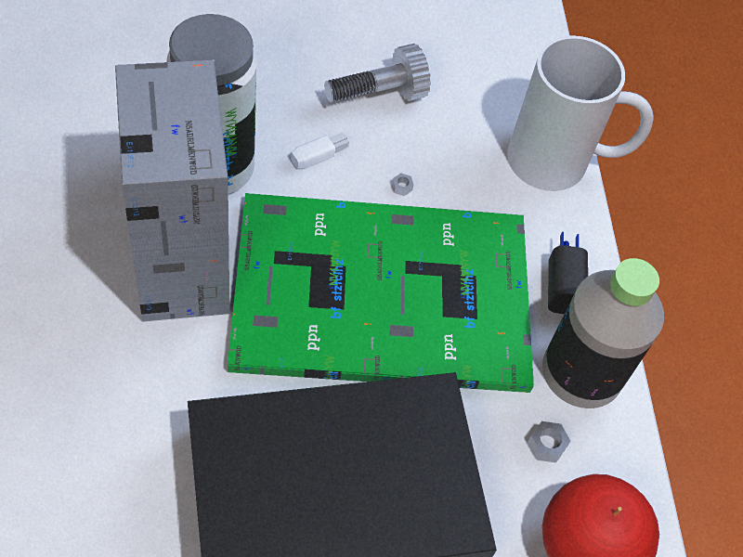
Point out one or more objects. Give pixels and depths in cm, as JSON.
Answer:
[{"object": "book", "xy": [381, 293], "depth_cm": 86.3}, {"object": "mug", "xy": [567, 123], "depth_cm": 87.4}]

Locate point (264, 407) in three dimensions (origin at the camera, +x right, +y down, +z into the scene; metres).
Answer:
(-0.074, 0.089, 0.760)

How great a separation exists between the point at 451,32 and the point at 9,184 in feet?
1.392

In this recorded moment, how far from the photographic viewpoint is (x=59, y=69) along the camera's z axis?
0.965m

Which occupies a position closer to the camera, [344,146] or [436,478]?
[436,478]

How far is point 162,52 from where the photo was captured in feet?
3.239

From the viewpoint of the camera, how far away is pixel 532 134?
90.5 centimetres

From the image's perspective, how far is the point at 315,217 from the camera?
89.5 cm

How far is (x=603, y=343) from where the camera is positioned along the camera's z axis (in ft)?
2.500

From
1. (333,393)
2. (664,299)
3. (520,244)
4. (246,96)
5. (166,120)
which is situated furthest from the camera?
(664,299)

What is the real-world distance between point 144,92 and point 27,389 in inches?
9.38

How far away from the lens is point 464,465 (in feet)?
2.468

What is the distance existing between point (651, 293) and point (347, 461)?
0.763 ft

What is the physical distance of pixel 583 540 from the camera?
71.8 centimetres

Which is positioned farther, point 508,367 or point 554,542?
point 508,367

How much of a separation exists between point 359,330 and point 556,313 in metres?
0.163

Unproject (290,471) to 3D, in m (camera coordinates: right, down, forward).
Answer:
(-0.054, 0.129, 0.737)

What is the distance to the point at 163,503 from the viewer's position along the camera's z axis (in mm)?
769
